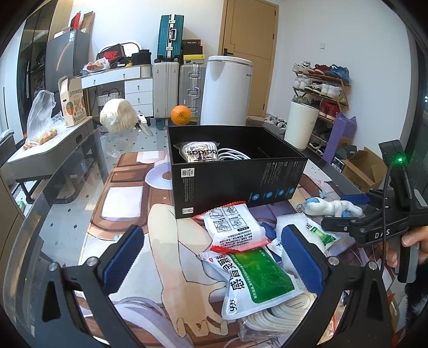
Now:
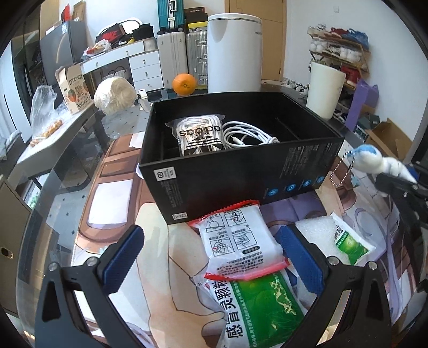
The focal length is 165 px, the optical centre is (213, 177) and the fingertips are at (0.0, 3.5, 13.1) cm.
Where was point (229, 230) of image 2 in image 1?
[227, 217]
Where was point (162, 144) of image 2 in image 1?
[172, 160]
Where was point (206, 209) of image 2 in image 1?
[206, 207]
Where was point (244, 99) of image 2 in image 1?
[234, 132]
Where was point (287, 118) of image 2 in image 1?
[266, 147]
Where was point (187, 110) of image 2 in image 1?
[190, 136]
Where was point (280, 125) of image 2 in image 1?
[261, 153]
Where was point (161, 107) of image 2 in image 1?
[172, 131]
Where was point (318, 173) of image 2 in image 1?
[289, 185]
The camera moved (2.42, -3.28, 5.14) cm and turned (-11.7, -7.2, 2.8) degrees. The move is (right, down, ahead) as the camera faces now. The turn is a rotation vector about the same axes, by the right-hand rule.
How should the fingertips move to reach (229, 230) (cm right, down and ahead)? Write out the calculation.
Match in image 1: (227, 217)
Lens distortion: small
Corrected for the turn = (227, 217) rotated by (11.7, 7.2, -2.8) degrees = (249, 182)
Disparity in y = 182 - 230 = -48 px
Pixels from centre = 182 - 177 = 5 px
Depth = (focal length * move down - pixels from centre * move ahead) / disparity = (165 * (-3.28) - 5 * 5.14) / (-48) = (-541.2 - 25.7) / (-48) = -566.9 / (-48) = 11.8 cm
Right of the camera ~ 1.3 cm
Down from the camera ~ 3.9 cm
Offset = (right, down, depth) - fingertips = (1.3, 3.9, 11.8) - (0.0, 3.5, 13.1) = (1.3, 0.4, -1.3) cm
Between the fingers? yes
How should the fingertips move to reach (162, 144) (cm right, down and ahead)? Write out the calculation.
Match in image 1: (172, 160)
Lens distortion: small
Corrected for the turn = (172, 160) rotated by (11.7, 7.2, -2.8) degrees = (191, 127)
Disparity in x = 191 - 162 = 29 px
Pixels from centre = 191 - 213 = -22 px
Depth = (focal length * move right - pixels from centre * move ahead) / disparity = (165 * 2.42 - (-22) * 5.14) / 29 = (399.3 - (-113.08)) / 29 = 512.38 / 29 = 17.7 cm
Right of the camera ~ -5.7 cm
Down from the camera ~ -3.8 cm
Offset = (right, down, depth) - fingertips = (-5.7, -3.8, 17.7) - (0.0, 3.5, 13.1) = (-5.7, -7.3, 4.6) cm
Between the fingers? no
